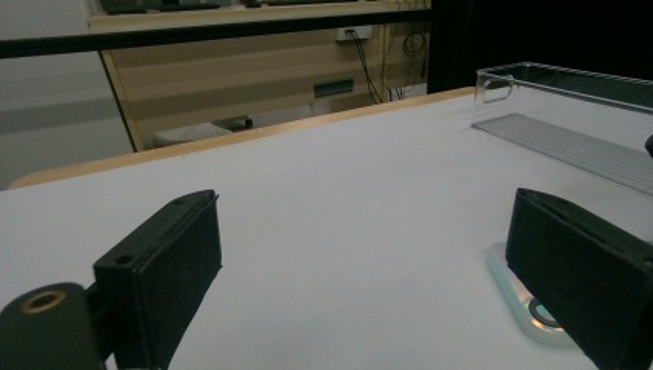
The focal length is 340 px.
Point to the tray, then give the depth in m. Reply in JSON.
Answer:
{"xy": [569, 105], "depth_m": 0.334}

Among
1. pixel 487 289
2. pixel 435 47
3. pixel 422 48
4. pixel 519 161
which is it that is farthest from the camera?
pixel 422 48

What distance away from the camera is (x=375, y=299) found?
0.676 ft

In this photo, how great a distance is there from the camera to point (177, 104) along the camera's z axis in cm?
132.6

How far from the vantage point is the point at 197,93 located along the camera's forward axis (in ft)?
4.40

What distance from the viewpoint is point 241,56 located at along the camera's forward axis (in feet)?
4.42

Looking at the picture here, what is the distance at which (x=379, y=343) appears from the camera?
18.0cm

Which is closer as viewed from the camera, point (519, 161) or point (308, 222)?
point (308, 222)

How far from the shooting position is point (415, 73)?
1.75 m

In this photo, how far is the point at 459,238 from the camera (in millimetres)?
254

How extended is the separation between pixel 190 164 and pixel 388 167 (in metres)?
0.23

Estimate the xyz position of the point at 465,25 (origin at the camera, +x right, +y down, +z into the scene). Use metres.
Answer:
(0.561, -0.645, 1.344)

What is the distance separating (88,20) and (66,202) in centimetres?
106.7

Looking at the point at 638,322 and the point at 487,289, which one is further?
the point at 487,289

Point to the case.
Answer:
(512, 282)

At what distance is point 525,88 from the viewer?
0.37 metres

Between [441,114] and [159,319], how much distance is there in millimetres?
500

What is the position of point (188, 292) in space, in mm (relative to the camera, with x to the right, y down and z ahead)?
(-32, 25, 76)

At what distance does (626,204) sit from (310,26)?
104.2cm
